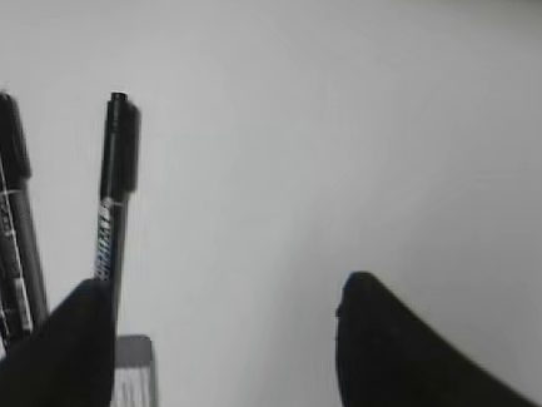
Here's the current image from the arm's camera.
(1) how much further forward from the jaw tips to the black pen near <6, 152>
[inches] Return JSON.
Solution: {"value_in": 5.8}
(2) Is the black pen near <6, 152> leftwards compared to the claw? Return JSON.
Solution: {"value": true}
